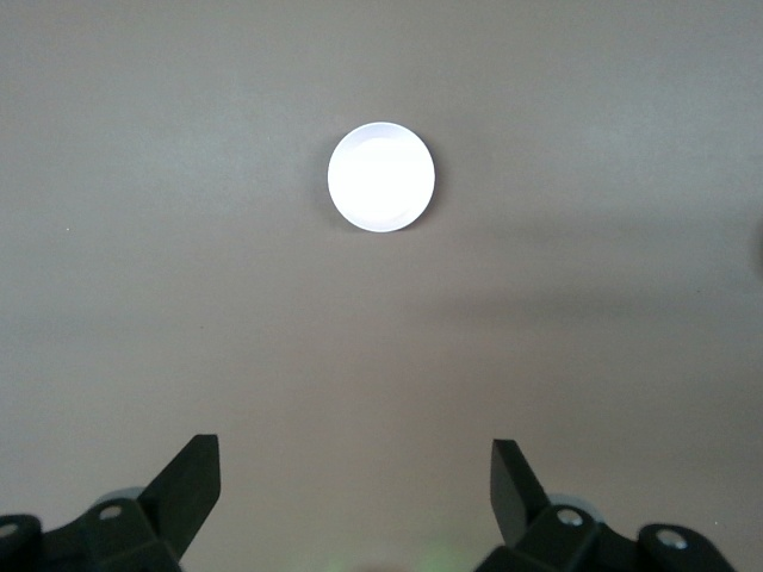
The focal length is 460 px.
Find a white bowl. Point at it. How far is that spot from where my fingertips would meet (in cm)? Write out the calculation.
Where the fingertips would meet: pixel (356, 465), depth: about 16.4 cm
White bowl: pixel (379, 166), depth: about 53.3 cm
Forward = object depth - fingertip depth = 53.3 - 16.4 = 36.9 cm
Right of the fingertips: about 0.4 cm
Down from the fingertips: about -20.6 cm
Distance = sqrt(forward^2 + right^2 + down^2) = sqrt(36.9^2 + 0.4^2 + (-20.6)^2) = 42.3 cm
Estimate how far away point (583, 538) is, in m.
0.100
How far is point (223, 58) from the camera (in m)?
0.530
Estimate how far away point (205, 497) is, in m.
0.141
